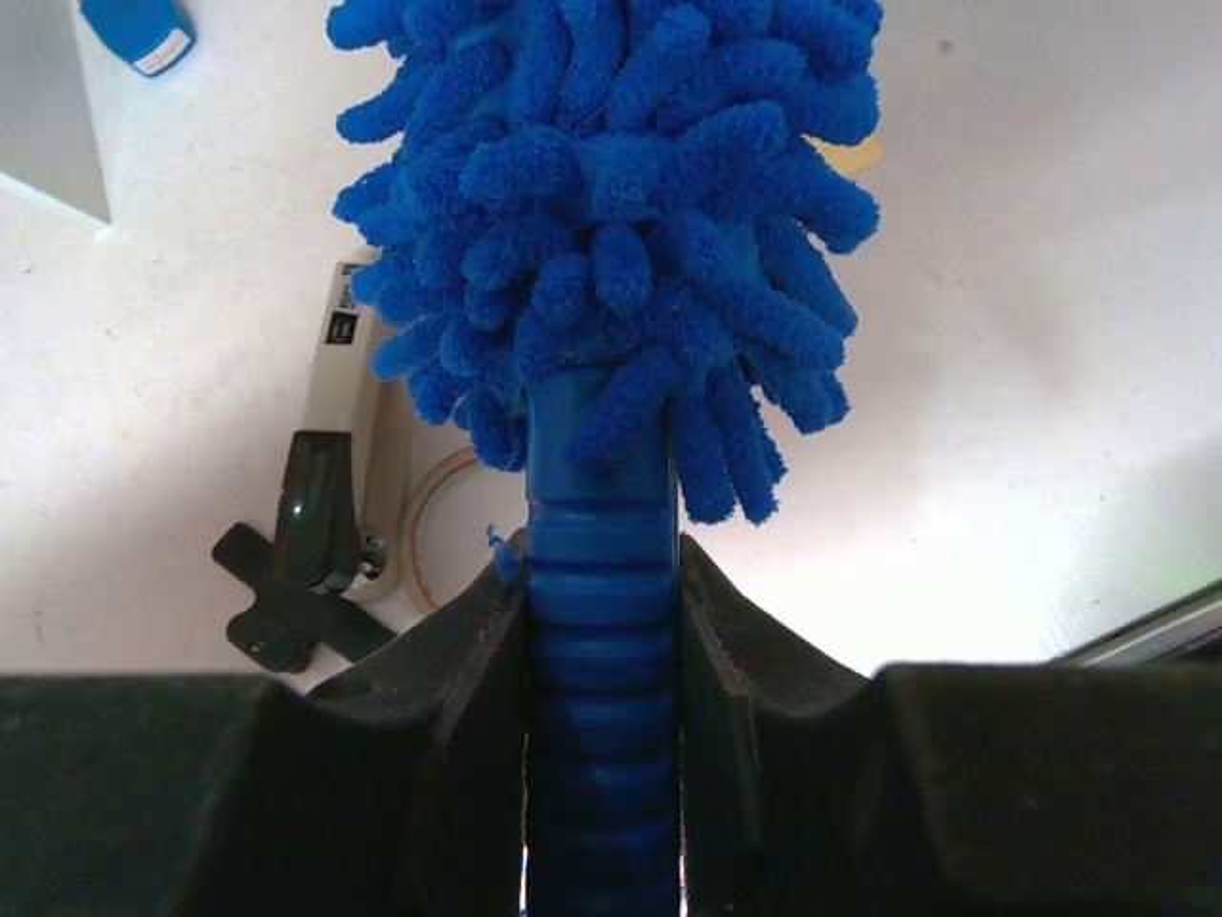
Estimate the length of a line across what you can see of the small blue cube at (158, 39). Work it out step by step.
Real size ~ 4.6 cm
Edges: (100, 39), (195, 39)
Size in the image = 195 - 100 = 95 px
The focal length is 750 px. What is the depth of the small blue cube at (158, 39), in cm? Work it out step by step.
Depth = focal length * real size / size in the image = 750 * 4.6 / 95 = 36.3 cm
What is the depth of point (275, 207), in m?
0.375
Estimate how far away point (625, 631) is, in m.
0.114
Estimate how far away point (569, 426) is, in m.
0.113
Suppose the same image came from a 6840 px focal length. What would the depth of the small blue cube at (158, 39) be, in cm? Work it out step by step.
Depth = focal length * real size / size in the image = 6840 * 4.6 / 95 = 331.2 cm
